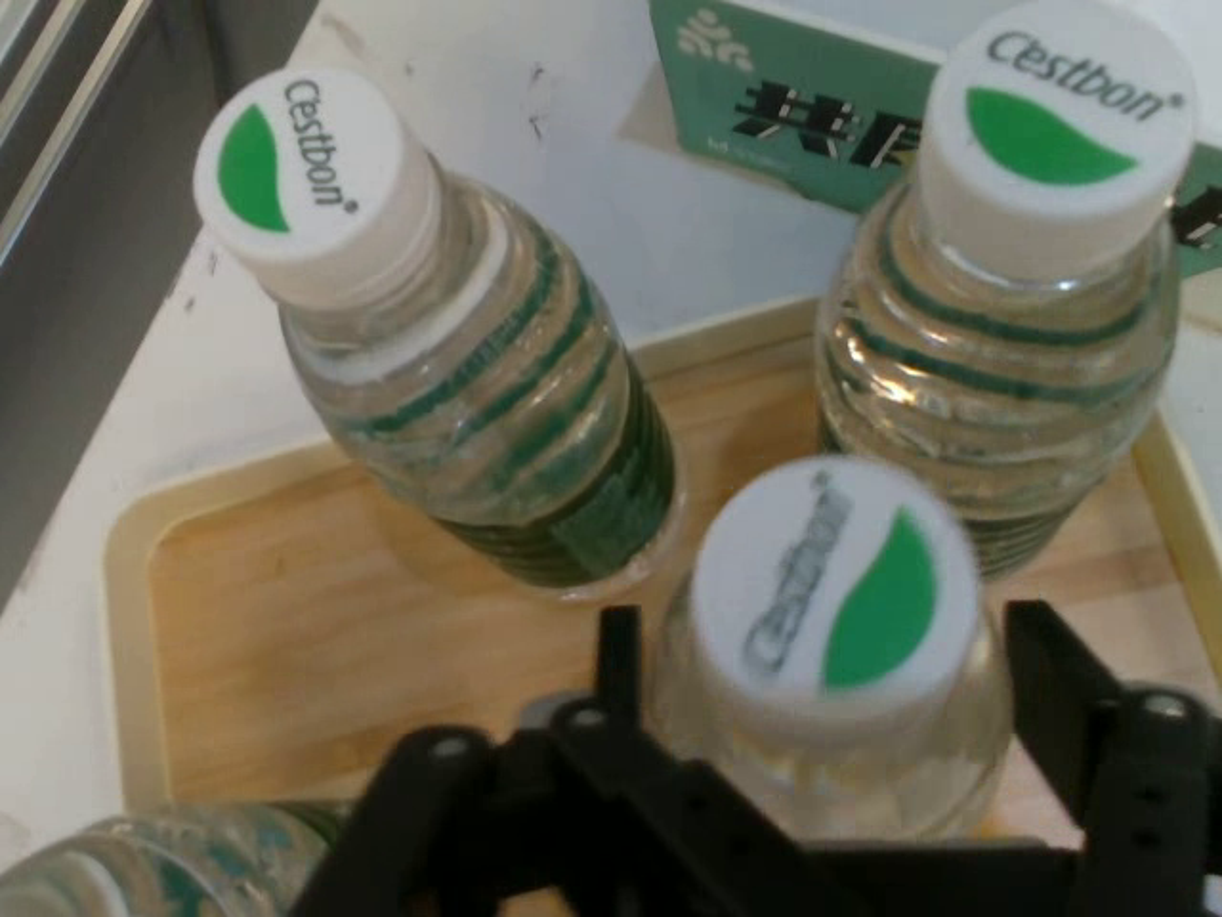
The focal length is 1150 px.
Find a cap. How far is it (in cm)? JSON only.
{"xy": [1062, 109], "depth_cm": 14.2}
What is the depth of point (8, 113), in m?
0.46
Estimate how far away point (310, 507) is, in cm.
36.0
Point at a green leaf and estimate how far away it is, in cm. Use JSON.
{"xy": [1028, 142], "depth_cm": 14.2}
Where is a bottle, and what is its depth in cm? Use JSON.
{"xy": [995, 325], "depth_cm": 16.6}
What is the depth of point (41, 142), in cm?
47.8
